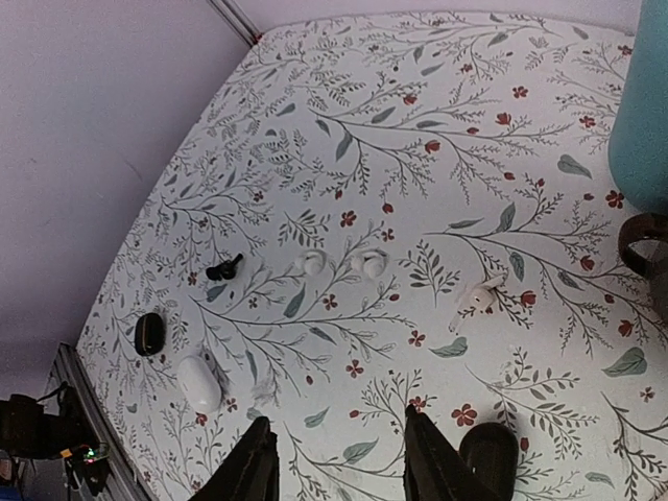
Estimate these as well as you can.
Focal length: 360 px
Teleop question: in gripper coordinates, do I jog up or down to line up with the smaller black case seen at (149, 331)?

down

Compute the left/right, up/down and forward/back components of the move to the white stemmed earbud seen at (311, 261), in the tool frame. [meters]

left 0.021 meters / down 0.057 meters / forward 0.218 meters

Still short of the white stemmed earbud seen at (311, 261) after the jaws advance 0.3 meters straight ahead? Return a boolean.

false

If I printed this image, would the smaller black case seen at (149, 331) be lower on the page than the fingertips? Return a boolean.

false

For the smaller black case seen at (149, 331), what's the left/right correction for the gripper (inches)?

left 8.7 inches

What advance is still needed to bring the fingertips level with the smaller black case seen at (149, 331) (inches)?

about 9.4 inches

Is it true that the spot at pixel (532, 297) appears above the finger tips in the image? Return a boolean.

true

